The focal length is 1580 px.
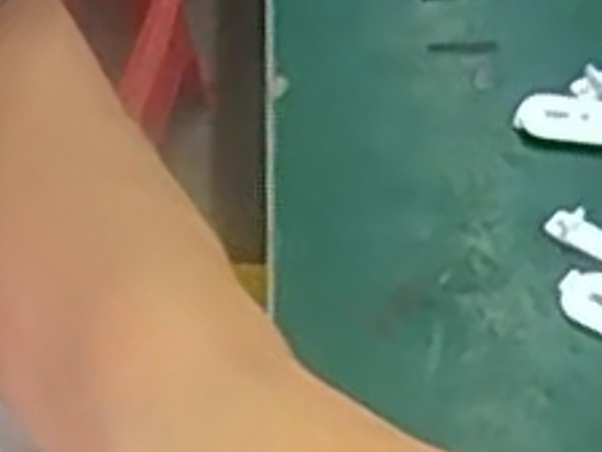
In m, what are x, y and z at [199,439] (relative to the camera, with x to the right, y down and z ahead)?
(-0.014, 0.031, 0.228)

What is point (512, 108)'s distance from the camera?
0.499 m

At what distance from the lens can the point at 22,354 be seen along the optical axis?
29.8 centimetres

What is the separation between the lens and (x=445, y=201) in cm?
48.0

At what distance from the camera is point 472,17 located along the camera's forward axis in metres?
0.540

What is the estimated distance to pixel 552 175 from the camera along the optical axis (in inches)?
18.83

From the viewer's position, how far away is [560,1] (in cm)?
54.1

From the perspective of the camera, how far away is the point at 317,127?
511 millimetres

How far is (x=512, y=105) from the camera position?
50.1 cm

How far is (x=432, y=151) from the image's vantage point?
49.7 centimetres
